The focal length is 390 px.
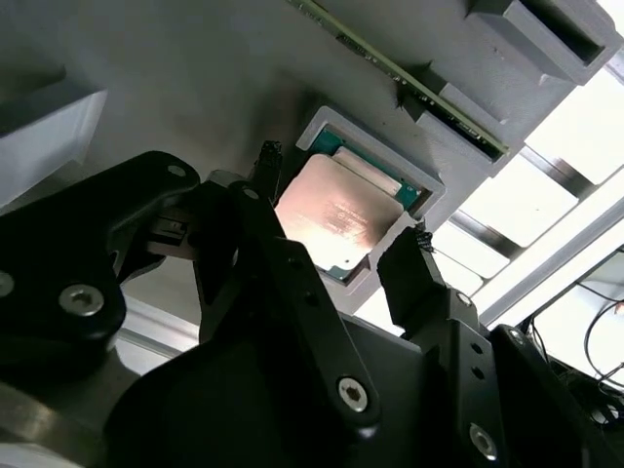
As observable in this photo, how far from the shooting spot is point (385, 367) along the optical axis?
80mm

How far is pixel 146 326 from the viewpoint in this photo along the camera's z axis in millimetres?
216

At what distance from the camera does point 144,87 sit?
0.140 metres

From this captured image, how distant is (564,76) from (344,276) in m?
0.106

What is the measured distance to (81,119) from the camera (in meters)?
0.139

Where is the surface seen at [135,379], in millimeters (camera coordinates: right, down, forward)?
(-29, 24, 63)

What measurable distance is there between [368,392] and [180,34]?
127 millimetres

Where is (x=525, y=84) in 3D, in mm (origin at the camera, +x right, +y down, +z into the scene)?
(77, -53, 137)

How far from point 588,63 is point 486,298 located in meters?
0.124

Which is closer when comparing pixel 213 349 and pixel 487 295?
pixel 213 349

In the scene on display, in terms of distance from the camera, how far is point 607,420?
1.542 metres

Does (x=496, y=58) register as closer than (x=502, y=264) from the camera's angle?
Yes

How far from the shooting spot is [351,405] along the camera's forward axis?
61 millimetres

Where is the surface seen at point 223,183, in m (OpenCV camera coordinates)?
(-0.025, -0.014, 0.112)

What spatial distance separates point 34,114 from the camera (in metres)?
0.112

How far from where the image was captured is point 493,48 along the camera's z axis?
0.130 metres

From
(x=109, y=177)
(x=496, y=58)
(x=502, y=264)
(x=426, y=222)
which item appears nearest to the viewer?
(x=109, y=177)

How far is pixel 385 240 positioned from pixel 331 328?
0.337ft

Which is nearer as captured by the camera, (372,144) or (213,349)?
(213,349)

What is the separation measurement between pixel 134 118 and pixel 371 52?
0.092 metres

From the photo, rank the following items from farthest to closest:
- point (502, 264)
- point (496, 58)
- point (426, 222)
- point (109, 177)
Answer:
point (502, 264)
point (426, 222)
point (496, 58)
point (109, 177)

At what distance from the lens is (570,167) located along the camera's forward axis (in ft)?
0.529

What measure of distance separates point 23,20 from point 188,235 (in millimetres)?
100
